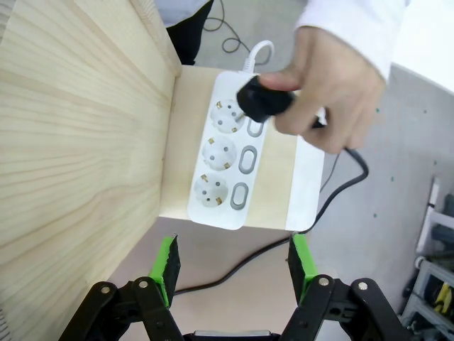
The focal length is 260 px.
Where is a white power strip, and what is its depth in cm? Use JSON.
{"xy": [225, 170], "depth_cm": 28.8}
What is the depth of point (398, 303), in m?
1.415
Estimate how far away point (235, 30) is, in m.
1.229
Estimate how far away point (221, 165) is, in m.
0.288
